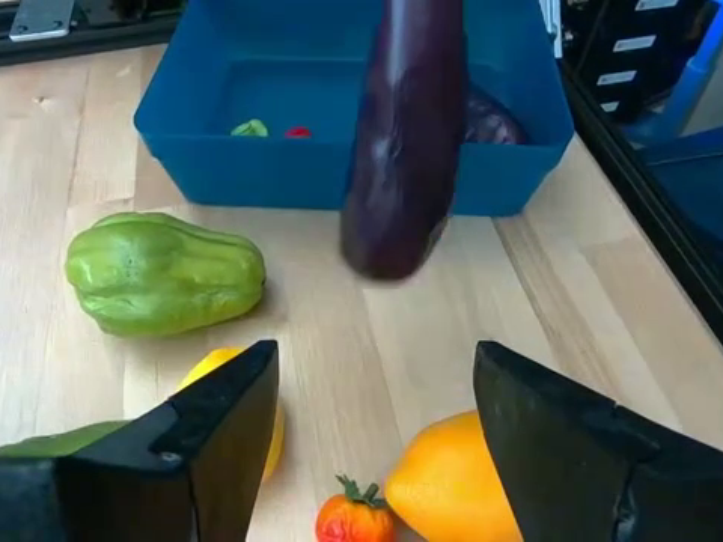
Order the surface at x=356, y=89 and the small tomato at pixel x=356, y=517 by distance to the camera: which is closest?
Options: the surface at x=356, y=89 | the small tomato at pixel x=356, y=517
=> the small tomato at pixel x=356, y=517
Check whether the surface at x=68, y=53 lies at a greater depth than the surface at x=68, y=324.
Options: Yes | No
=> Yes
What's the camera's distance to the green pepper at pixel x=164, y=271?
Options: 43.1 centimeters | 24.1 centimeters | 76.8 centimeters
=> 24.1 centimeters
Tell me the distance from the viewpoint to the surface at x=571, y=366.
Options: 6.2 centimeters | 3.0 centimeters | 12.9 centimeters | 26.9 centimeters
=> 26.9 centimeters
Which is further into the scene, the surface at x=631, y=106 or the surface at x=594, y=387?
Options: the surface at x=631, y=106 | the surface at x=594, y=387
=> the surface at x=631, y=106
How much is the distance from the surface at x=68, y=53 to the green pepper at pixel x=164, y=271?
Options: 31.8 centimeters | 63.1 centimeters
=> 31.8 centimeters
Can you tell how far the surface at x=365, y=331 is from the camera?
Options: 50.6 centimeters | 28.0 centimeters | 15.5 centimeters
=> 28.0 centimeters
